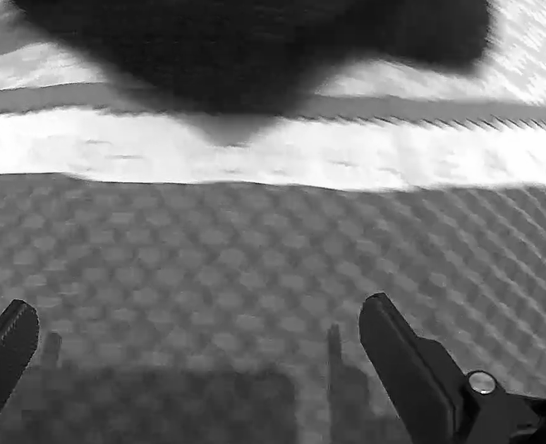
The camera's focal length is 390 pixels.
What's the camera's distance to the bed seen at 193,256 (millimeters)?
It's about 157 millimetres away.
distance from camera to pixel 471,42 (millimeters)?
Pixel 471,42 sits about 201 millimetres away.
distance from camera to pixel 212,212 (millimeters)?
Its depth is about 167 millimetres.
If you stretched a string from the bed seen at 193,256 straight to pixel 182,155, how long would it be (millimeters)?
Straight line: 52 millimetres.
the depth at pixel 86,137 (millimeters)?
Maybe 183 millimetres.
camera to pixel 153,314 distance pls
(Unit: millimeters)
It's about 145 millimetres away.
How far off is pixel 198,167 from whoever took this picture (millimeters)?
Somewhere near 177 millimetres.
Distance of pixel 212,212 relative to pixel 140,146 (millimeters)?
roughly 53 millimetres
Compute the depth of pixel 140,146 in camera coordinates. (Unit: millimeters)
Estimated at 181 millimetres.
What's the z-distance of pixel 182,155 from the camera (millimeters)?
180 millimetres or so.
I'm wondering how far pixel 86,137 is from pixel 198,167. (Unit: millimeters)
I get 65 millimetres.
